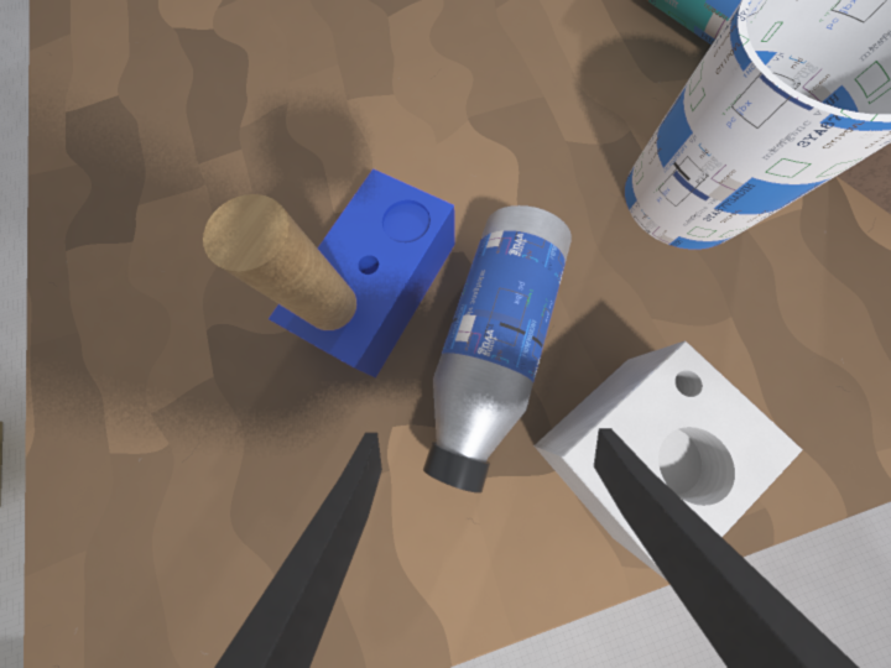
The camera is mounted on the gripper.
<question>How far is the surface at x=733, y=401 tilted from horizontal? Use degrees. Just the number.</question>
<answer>0</answer>
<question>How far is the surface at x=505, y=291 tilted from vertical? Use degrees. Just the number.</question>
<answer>83</answer>
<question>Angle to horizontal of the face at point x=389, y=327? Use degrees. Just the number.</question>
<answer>90</answer>
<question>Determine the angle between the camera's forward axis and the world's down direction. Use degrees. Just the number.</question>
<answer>14</answer>
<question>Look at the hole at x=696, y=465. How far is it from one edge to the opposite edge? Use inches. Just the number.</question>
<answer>1</answer>
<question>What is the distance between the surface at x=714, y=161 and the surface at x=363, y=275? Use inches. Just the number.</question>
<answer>7</answer>
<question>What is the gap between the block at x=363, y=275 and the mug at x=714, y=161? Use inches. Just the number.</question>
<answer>5</answer>
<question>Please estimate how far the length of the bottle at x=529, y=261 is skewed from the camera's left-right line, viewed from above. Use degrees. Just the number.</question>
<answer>72</answer>
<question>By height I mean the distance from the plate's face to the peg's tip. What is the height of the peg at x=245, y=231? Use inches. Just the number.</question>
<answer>3</answer>
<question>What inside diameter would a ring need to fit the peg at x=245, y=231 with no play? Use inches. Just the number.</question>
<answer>1</answer>
